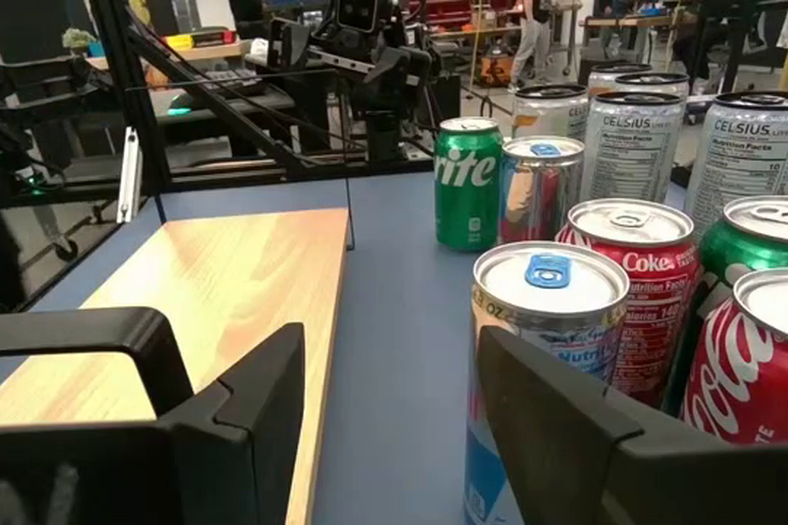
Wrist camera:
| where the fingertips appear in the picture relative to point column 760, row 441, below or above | above |
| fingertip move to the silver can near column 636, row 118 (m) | right 0.17, up 0.04 and forward 0.23 |
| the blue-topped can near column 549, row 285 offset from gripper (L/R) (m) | right 0.05 |
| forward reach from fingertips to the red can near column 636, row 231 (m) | 0.11 |
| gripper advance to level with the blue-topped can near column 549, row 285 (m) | 0.04 |
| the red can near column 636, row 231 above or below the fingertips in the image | above |
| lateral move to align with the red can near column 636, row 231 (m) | right 0.11 |
